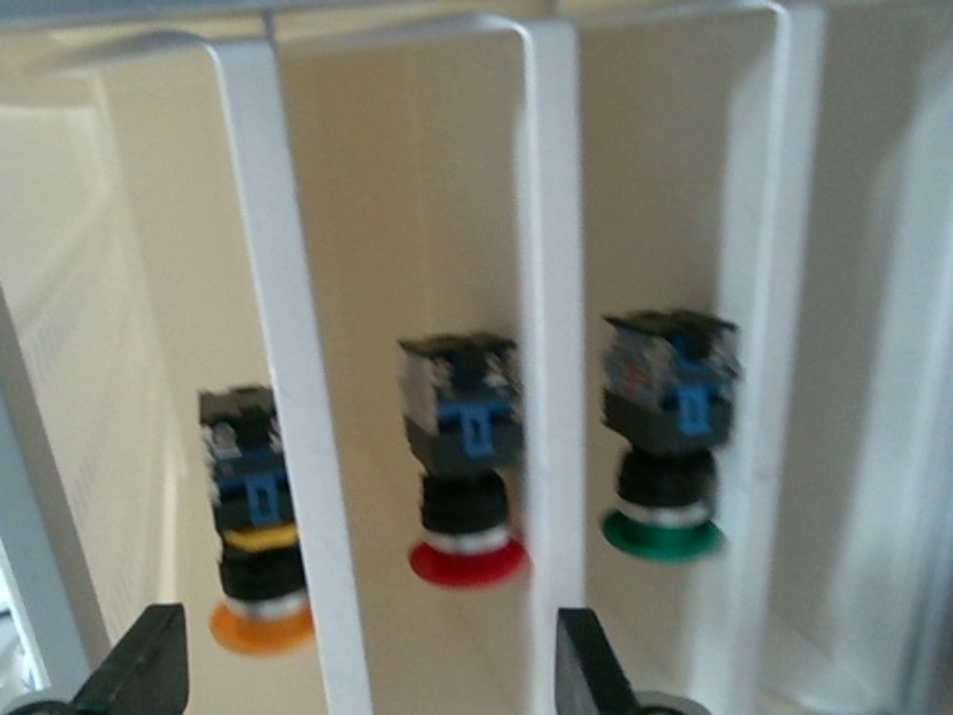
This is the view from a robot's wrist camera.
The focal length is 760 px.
**Question:** Suppose the photo is turned upside down. Does the button at [252, 571] end up nearer the top than the green-capped at [670, 444]?
**Answer:** yes

**Question:** If you removed whichever of the button at [252, 571] or the red-capped at [463, 485] is further right in the image, which would remain?
**Answer:** the button

**Question:** Suppose the wrist-camera picture is spun 180 degrees. Of the button at [252, 571] or the green-capped at [670, 444], which ends up closer to the image's top?
**Answer:** the button

**Question:** Suppose the camera faces due south. Is the button at [252, 571] on the west or east side of the green-capped at [670, 444]?
**Answer:** east

**Question:** If the red-capped at [463, 485] is tapped gently on its right side as the camera sees it, so it shifts a bit, are the green-capped at [670, 444] and the red-capped at [463, 485] closer together or further apart afterwards?
**Answer:** further apart

